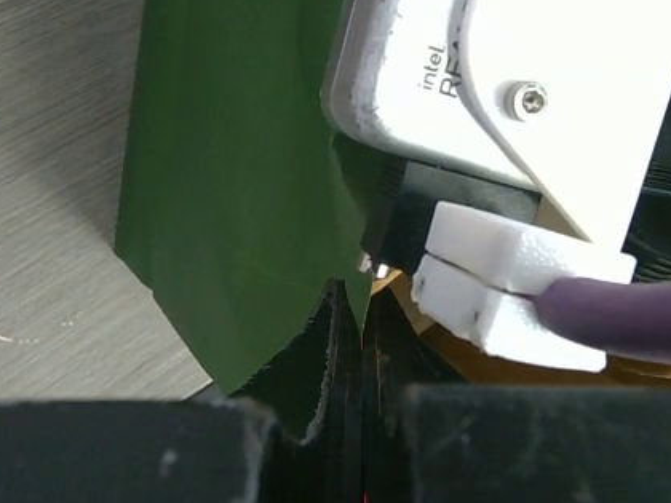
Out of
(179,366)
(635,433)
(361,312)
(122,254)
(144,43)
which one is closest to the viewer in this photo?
(635,433)

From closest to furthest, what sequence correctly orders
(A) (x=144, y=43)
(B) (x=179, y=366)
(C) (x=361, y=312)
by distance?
(C) (x=361, y=312) < (A) (x=144, y=43) < (B) (x=179, y=366)

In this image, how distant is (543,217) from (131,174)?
0.26m

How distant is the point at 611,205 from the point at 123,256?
0.934 feet

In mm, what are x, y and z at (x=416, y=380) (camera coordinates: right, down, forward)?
(11, 17, 86)

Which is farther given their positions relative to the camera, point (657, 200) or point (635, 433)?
point (657, 200)

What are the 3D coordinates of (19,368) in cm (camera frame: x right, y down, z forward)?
(-16.0, 5.9, 33.1)

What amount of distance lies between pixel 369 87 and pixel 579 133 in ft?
0.10

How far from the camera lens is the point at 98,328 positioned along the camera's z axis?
34.5cm

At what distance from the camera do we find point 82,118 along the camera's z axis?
1.013ft

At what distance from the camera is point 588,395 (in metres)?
0.03

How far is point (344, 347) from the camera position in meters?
0.10

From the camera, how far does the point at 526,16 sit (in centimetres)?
8.0

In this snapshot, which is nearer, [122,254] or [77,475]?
[77,475]

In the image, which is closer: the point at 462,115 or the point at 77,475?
the point at 77,475

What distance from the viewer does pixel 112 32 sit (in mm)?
303

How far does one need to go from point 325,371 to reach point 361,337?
19mm

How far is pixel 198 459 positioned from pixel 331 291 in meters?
0.10

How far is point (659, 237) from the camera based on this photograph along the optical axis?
142mm

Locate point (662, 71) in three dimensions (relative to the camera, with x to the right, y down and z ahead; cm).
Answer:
(4.6, -2.5, 8.3)

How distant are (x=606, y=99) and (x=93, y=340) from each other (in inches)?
12.49

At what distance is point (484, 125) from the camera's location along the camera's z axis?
0.280 feet

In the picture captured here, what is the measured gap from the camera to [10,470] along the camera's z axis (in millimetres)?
33
